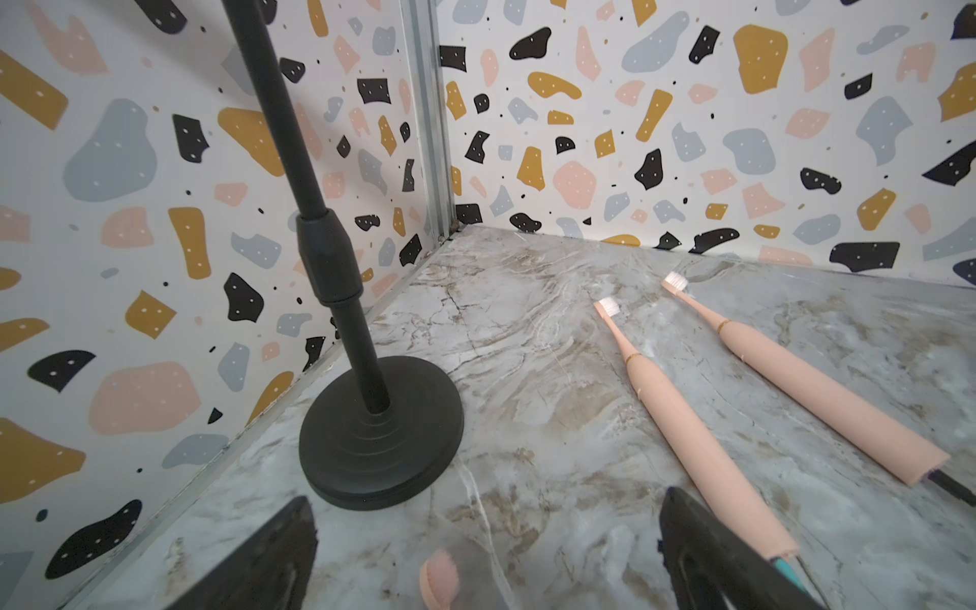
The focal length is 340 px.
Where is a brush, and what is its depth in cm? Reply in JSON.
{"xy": [438, 570], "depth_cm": 18.0}
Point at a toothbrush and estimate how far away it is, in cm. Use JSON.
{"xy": [737, 505], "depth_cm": 17.9}
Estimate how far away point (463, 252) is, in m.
0.455
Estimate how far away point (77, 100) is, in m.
0.194
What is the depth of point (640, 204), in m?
0.451
